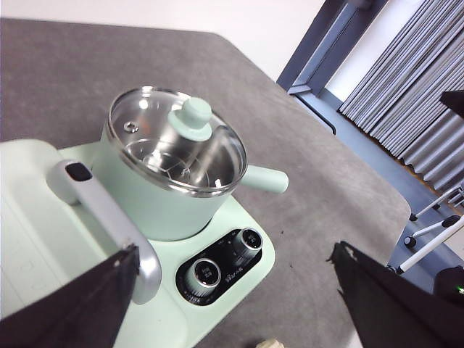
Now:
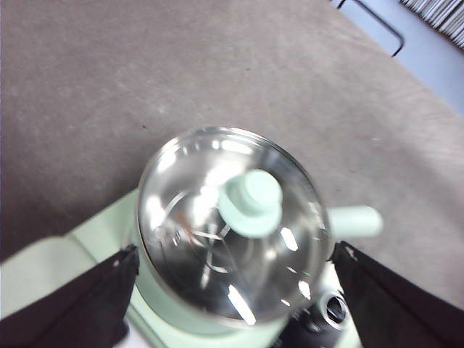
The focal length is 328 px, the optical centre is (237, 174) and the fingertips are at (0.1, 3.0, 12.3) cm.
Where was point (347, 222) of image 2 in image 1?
[259, 176]
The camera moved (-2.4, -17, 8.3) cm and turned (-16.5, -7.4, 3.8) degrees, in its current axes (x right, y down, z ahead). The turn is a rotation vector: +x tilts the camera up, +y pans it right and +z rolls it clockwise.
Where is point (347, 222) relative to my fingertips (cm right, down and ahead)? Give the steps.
Match in image 1: (259, 176)
Lens distortion: small
With the camera's turn undone = (259, 176) rotated by (16.5, 7.4, -3.8) degrees = (301, 75)
Shift in y = 75 − 222 = -147 px
Pixels from centre = 75 − 174 = -99 px
Depth = (focal length × move down − pixels from centre × move ahead) ÷ shift = (328 × (-17) − (-99) × 8.3) ÷ (-147) = (-5576 − (-821.7)) ÷ (-147) = -4754.3 ÷ (-147) = 32.3 cm
Right of the camera = (x − centre x) × depth ÷ focal length = (347 − 237) × 32.3 ÷ 328 = 10.8 cm
Down from the camera = (y − centre y) × depth ÷ focal length = (222 − 174) × 32.3 ÷ 328 = 4.7 cm
From the fingertips = (right, down, depth) − fingertips = (10.8, 4.7, 32.3) − (0.1, 3.0, 12.3) = (10.7, 1.7, 20.0) cm
Between the fingers? no
